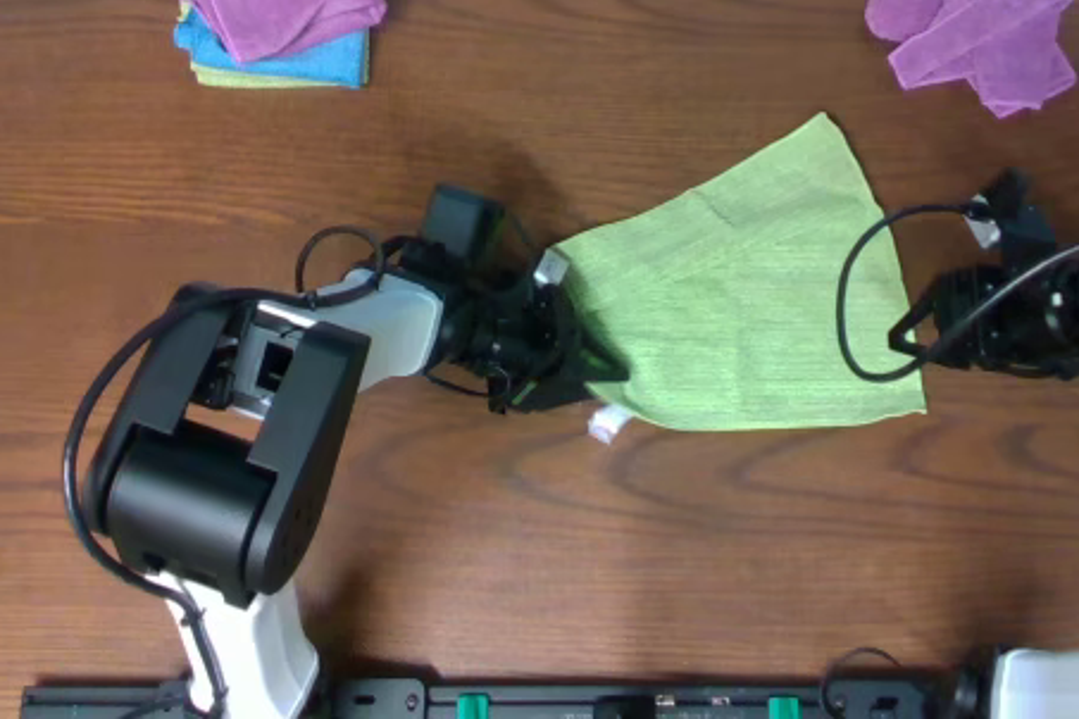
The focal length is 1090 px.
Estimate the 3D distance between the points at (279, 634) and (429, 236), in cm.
29.0
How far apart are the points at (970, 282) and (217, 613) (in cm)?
49.7
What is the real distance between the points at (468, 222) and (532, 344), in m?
0.11
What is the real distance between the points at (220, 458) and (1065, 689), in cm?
45.9
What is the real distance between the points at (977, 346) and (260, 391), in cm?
44.4
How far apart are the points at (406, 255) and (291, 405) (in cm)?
29.6
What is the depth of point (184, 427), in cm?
50.3
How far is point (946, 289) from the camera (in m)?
0.74
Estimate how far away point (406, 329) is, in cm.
66.0
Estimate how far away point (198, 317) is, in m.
0.51
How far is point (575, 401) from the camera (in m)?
0.88
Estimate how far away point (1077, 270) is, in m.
0.68
